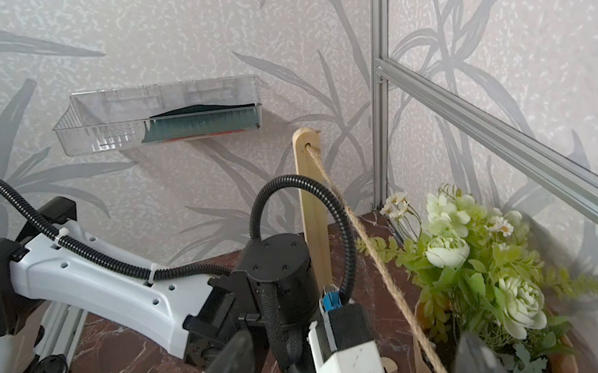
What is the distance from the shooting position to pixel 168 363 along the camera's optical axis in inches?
28.47

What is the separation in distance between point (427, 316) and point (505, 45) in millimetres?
380

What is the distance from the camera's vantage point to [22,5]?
2.157 ft

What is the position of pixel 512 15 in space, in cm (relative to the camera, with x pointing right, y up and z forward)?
(28.8, 21.4, 41.2)

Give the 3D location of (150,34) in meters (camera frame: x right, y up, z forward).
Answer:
(-0.285, 0.282, 0.713)

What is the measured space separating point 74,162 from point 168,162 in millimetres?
175

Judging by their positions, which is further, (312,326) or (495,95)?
(495,95)

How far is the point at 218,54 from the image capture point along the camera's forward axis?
0.755m

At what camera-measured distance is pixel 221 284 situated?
1.324ft

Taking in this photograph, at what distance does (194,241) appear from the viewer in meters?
0.977

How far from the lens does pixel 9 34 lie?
2.222ft

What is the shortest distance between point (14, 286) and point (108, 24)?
0.488m

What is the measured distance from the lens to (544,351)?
1.396 feet

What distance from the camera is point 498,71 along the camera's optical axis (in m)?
0.463

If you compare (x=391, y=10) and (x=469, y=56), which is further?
(x=391, y=10)

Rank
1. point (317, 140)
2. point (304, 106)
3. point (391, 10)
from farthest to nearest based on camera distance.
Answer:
point (304, 106)
point (391, 10)
point (317, 140)

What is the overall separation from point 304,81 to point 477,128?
1.442 feet

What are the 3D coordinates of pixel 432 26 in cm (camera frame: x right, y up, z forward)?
(24.8, 27.6, 59.2)

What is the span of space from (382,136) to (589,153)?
569 millimetres

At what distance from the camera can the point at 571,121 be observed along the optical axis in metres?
0.368

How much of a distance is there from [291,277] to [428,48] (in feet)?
1.687

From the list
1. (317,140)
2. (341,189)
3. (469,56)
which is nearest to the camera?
(317,140)

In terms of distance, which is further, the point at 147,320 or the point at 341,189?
the point at 341,189
